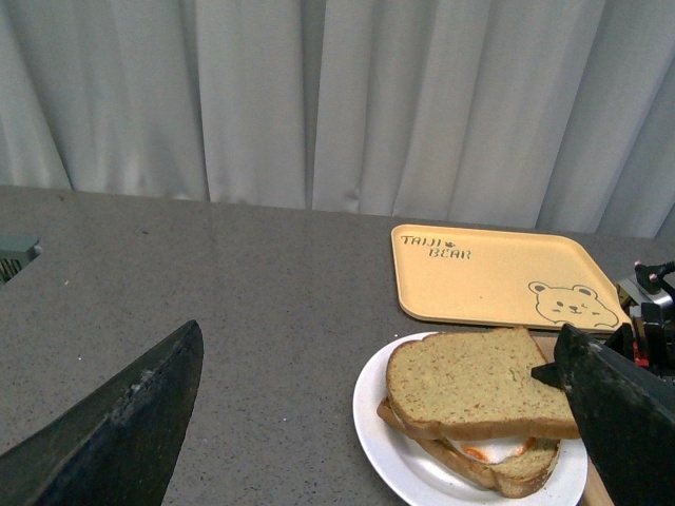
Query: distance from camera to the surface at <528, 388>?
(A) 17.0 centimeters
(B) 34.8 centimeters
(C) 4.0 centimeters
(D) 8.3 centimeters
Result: B
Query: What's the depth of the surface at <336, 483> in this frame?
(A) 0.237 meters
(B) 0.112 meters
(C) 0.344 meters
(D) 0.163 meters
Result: C
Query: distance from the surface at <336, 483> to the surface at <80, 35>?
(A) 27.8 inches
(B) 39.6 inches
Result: A
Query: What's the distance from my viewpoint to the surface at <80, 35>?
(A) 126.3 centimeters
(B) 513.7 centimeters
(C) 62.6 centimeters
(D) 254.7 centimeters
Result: C
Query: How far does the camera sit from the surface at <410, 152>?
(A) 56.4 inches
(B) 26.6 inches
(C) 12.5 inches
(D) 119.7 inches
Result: B
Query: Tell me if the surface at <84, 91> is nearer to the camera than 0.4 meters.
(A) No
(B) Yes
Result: A
